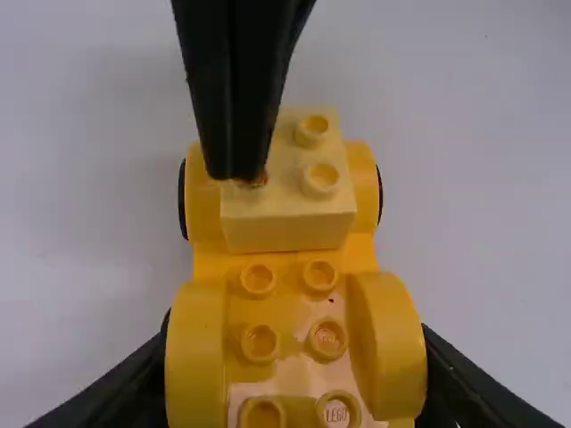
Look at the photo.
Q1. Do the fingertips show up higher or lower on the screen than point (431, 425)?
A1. higher

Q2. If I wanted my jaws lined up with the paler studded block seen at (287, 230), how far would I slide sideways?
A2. left by 0.002 m

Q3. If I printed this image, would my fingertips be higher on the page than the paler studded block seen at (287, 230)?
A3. no

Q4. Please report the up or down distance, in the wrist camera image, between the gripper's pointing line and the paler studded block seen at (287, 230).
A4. up by 0.034 m

